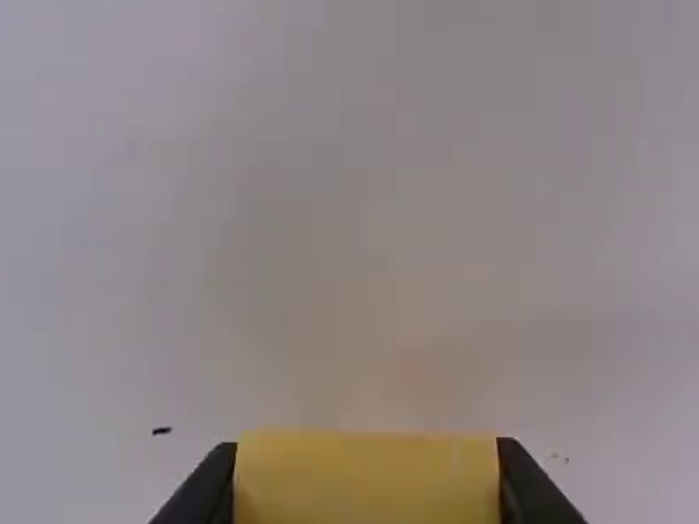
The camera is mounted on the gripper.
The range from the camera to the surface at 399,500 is 3.2 inches.
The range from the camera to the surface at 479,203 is 4.1 inches.
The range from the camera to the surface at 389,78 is 3.8 inches.
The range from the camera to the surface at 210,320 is 4.5 inches.
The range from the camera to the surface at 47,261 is 4.4 inches.
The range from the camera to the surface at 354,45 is 3.7 inches.
